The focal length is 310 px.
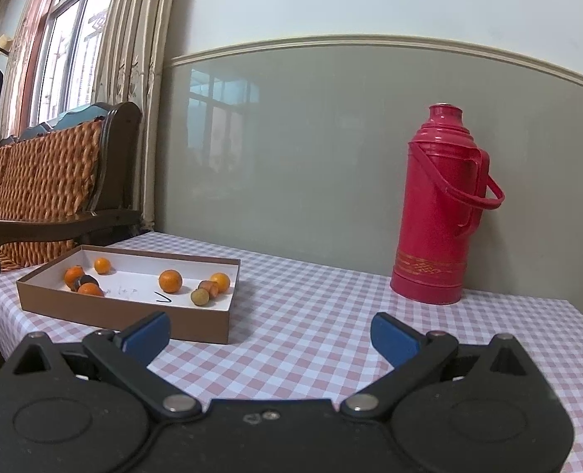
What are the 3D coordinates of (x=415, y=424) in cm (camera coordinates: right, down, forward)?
(2.4, 3.5, 4.8)

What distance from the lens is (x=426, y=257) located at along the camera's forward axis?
524 millimetres

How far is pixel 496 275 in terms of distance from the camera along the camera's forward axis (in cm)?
60.0

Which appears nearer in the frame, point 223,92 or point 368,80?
point 368,80

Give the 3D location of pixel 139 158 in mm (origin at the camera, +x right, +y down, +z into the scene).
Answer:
(-463, -242, 849)

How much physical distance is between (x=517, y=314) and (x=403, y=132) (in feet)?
1.50

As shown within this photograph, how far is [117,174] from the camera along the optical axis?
798 millimetres

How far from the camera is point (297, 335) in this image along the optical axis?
15.63 inches

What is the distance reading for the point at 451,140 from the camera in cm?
47.5

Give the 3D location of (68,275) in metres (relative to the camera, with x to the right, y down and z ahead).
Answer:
(-0.357, 0.063, 0.403)

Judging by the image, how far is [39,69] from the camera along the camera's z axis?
1351mm

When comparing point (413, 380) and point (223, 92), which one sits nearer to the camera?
point (413, 380)

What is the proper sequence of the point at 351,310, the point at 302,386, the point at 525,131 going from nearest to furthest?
1. the point at 302,386
2. the point at 351,310
3. the point at 525,131

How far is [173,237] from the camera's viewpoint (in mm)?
834

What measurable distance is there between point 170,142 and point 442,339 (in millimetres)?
943

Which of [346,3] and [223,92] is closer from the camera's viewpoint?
[346,3]

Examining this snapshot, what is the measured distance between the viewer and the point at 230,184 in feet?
2.68

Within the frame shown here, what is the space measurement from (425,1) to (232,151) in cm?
66.2

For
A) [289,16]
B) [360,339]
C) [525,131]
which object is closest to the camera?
[360,339]

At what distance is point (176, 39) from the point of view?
0.83 meters

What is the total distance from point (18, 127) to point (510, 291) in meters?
2.52

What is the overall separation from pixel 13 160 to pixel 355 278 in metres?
1.58

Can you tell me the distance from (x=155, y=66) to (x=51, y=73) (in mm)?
1539
